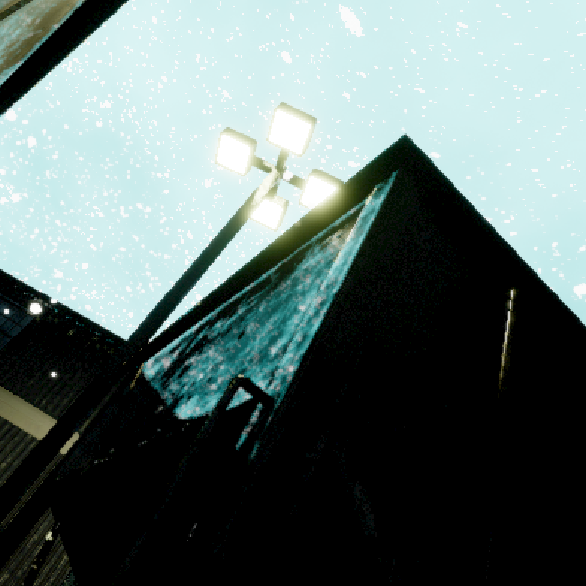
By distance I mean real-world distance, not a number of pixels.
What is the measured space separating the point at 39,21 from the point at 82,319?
990 cm

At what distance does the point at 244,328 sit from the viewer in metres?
1.97

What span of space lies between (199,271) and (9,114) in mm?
3011

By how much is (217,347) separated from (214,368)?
0.24 m

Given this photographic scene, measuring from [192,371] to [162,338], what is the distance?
1.32 m

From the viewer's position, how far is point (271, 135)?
26.8 feet

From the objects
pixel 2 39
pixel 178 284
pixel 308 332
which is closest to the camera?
pixel 308 332

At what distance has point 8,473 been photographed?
8.44m

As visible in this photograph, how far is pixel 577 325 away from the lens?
6.63ft

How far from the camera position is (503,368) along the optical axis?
5.62 feet

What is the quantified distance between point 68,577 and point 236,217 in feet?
22.5

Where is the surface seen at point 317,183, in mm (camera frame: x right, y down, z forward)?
(400, -1915, 8442)

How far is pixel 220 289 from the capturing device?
274 cm

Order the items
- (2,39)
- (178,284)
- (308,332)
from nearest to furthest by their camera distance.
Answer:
(308,332) < (2,39) < (178,284)

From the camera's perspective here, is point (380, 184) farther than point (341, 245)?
Yes

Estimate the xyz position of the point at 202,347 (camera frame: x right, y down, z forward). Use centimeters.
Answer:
(-46, 27, 235)

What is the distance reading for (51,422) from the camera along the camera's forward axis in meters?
9.21

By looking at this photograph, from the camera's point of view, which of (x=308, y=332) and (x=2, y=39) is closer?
(x=308, y=332)

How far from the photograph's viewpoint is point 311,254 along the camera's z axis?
1993 millimetres

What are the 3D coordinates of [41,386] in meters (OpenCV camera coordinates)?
(-5.30, 1.98, 9.59)

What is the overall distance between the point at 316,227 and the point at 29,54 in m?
1.56

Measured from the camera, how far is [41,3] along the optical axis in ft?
5.08
